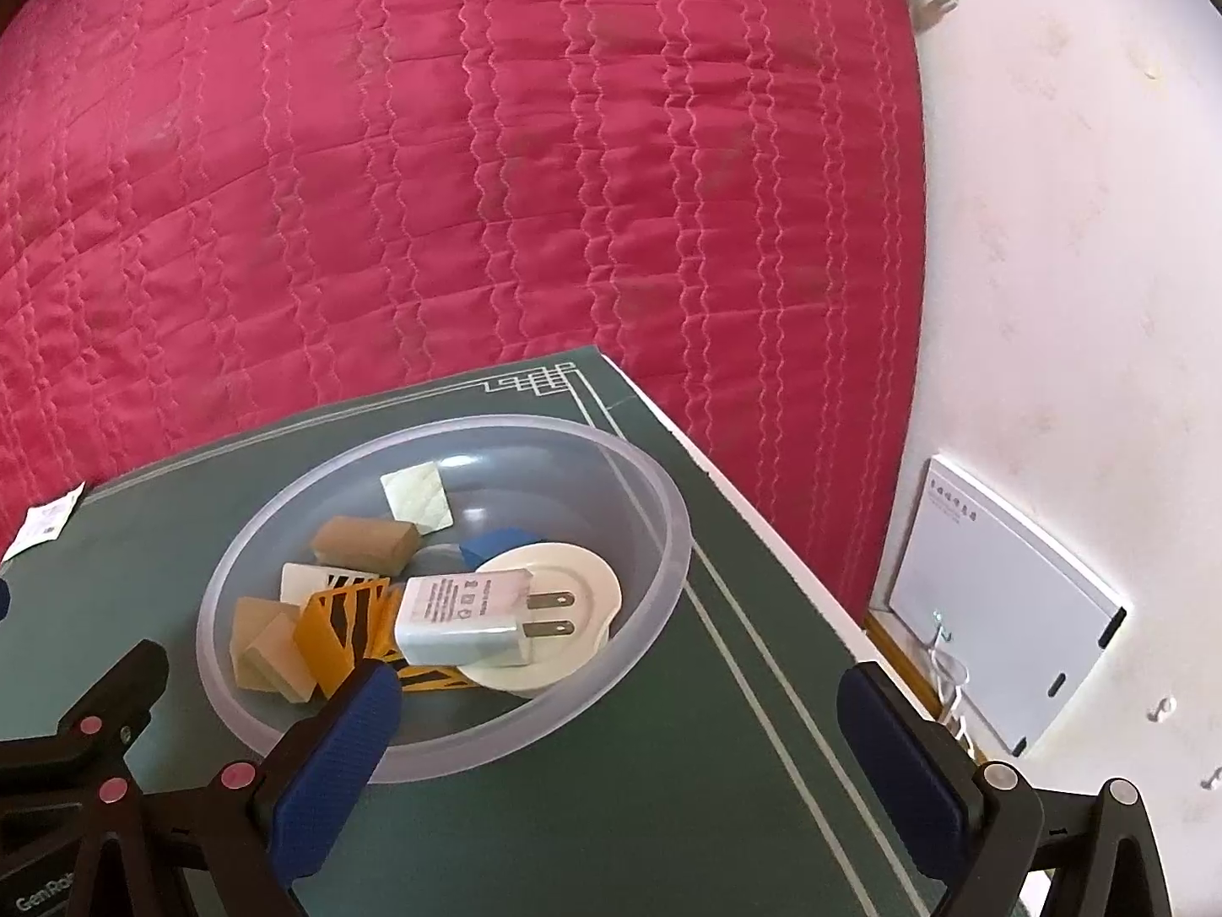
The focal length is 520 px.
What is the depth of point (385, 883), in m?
0.118
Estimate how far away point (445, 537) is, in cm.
25.8
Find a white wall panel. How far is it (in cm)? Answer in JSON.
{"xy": [1004, 599], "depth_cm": 58.8}
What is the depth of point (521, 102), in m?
0.371
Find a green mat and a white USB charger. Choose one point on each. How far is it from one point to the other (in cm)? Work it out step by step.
Green mat: pixel (700, 827), depth ≈ 13.5 cm
White USB charger: pixel (464, 620), depth ≈ 15.5 cm
Difference in the image plane ≈ 9.5 cm
Depth difference = 15.5 - 13.5 = 2.0 cm
Distance = sqrt(difference in the image plane^2 + depth difference^2) = sqrt(9.5^2 + 2.0^2) = 9.7 cm
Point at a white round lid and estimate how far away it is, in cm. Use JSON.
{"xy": [579, 613], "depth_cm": 18.0}
